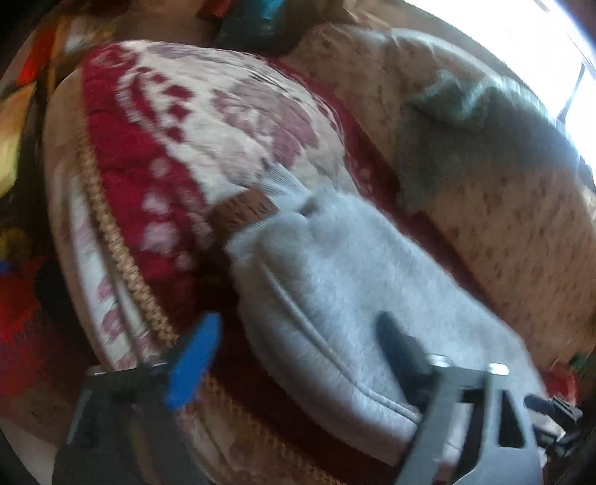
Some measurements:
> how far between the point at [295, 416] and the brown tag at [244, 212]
Somewhere around 14.4 cm.
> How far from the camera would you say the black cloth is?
I'd need a view that shows the black cloth, and this one doesn't.
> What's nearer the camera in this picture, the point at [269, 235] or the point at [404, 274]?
The point at [269, 235], by the look of it.
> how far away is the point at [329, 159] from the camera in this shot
34.5 cm or so.
